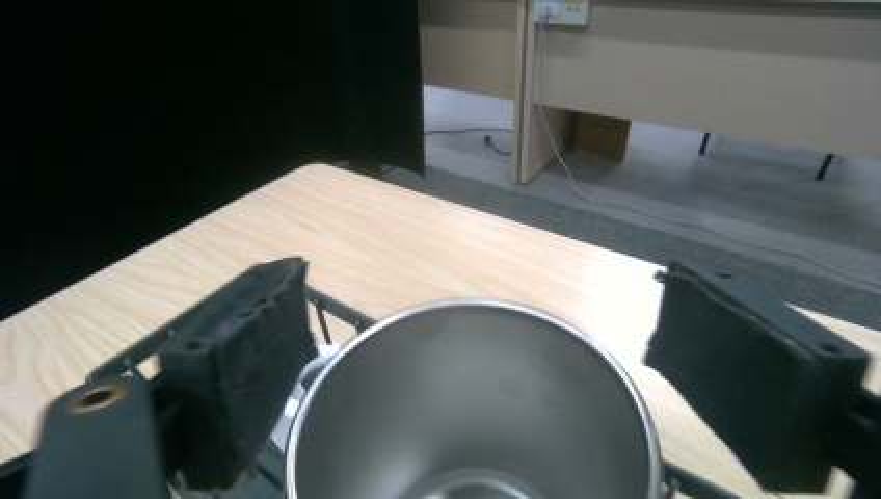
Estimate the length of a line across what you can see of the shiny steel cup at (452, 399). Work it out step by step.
Physical size ≈ 8.2 cm
Endpoints: (304, 399), (643, 399)
Size in the image = 643 − 304 = 339 px
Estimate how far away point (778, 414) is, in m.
0.07
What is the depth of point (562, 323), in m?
0.13
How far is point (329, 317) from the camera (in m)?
0.35
